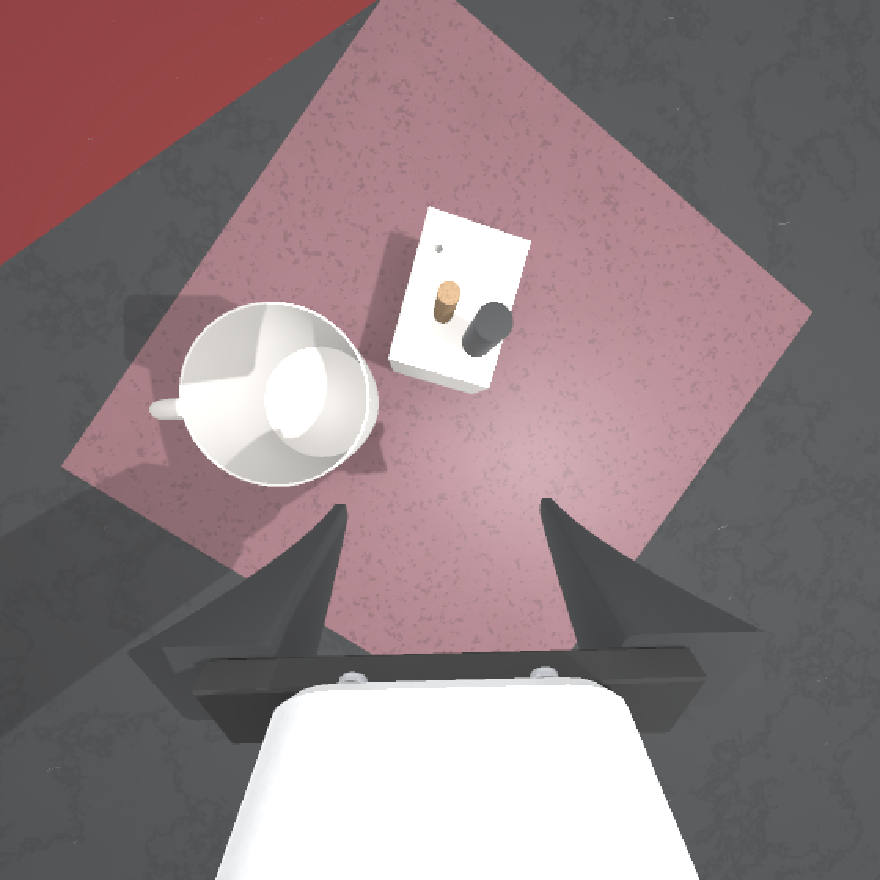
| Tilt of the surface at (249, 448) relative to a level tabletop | 88 degrees |
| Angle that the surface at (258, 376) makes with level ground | 85 degrees |
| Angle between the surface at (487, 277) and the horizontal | 0 degrees |
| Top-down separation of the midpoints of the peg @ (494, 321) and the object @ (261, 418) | 11.1 cm |
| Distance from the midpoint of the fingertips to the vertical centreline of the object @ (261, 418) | 8.8 cm |
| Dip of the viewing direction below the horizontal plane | 84 degrees |
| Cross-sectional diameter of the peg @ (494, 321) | 1.9 cm |
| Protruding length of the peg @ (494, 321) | 4.4 cm |
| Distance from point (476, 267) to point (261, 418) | 17.6 cm |
